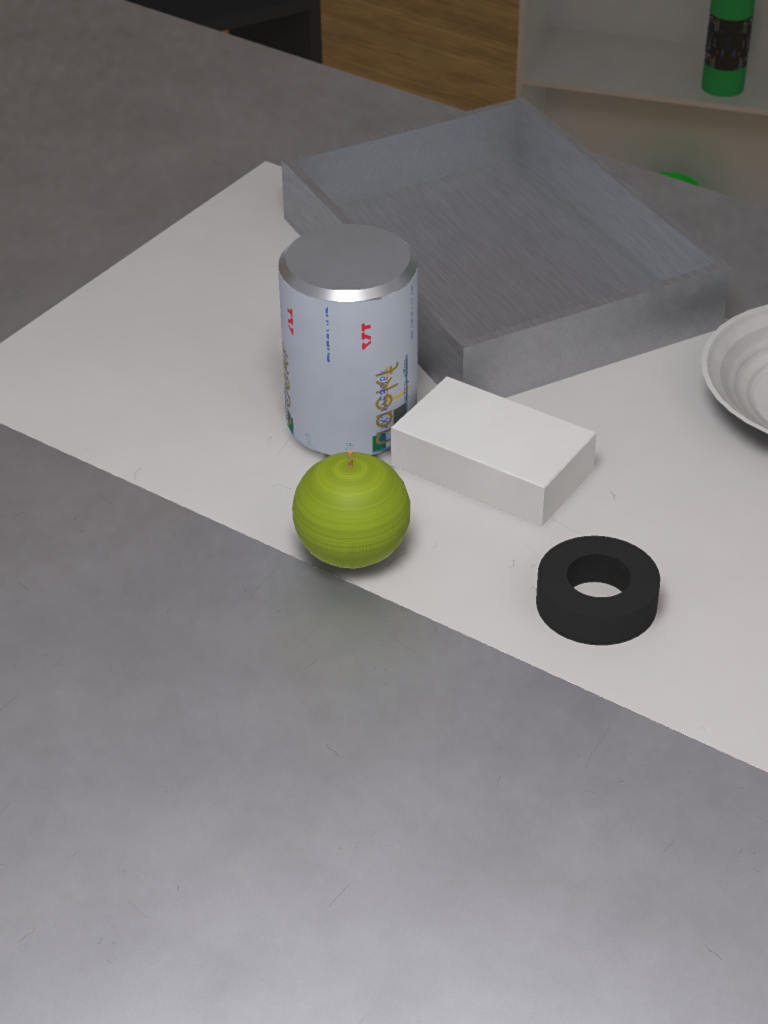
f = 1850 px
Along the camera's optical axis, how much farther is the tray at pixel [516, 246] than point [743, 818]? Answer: approx. 0.362 meters
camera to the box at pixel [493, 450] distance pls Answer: approx. 0.982 meters
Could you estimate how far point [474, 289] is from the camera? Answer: approx. 1.146 meters
